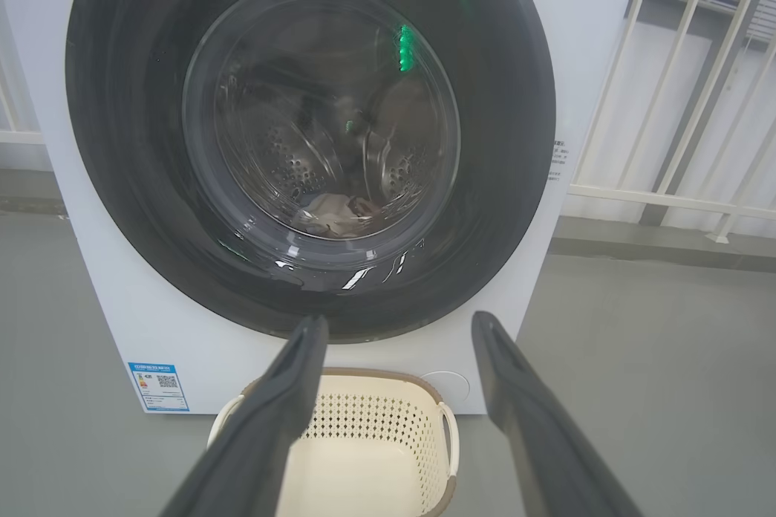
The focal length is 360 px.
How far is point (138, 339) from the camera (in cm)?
47.0
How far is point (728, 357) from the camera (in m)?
0.869
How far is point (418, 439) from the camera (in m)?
0.544
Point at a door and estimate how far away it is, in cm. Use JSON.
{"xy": [500, 186], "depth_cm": 37.6}
